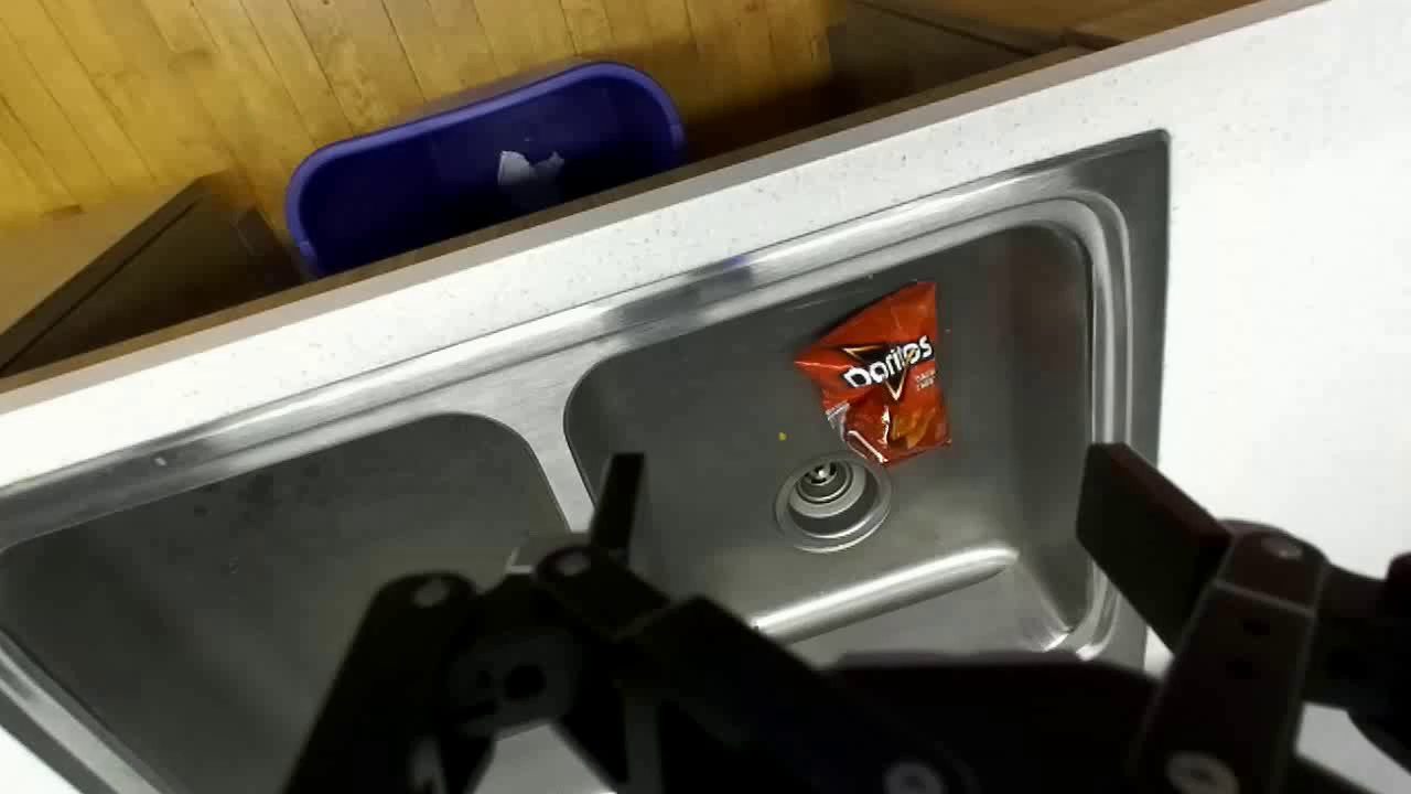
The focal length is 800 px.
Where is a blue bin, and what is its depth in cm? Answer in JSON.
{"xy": [464, 178], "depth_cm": 106.3}
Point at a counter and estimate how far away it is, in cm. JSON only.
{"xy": [1290, 364], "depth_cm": 58.8}
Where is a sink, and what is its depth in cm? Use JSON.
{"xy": [552, 446], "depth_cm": 51.8}
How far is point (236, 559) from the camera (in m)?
0.67
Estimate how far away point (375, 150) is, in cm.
75.8
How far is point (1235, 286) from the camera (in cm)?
54.4
